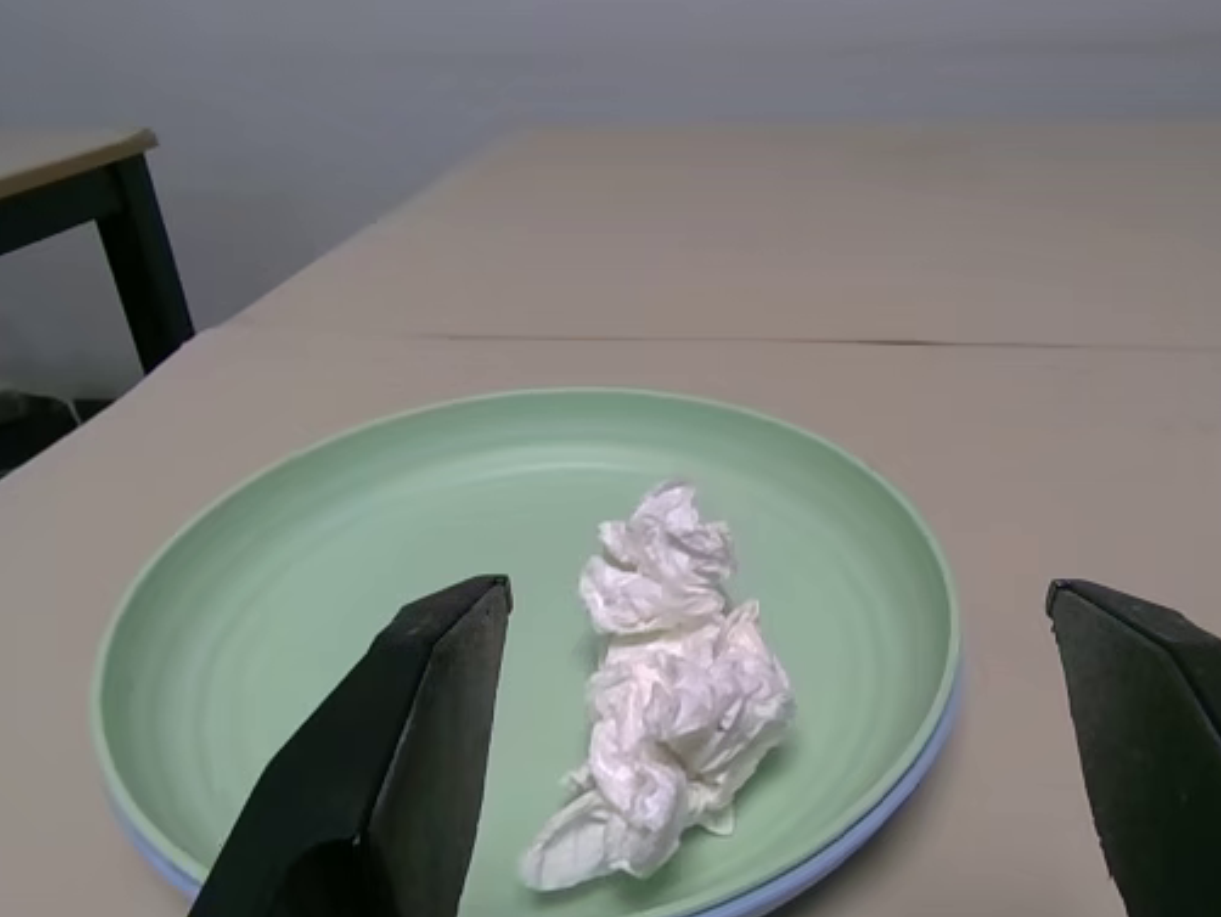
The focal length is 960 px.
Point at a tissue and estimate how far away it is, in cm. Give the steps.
Location: (691, 704)
Edge pixels: (589, 681), (789, 723)
Size in the image = sqrt((789 - 589)^2 + (723 - 681)^2) = 204 px
True size ≈ 4.0 cm
Distance = focal length * true size / size in the image = 960 * 4.0 / 204 = 18.8 cm
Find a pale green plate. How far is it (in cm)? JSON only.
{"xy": [254, 611], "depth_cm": 24.1}
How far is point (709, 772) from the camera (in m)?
0.17
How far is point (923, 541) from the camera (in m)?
0.23
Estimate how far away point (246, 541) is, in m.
0.25
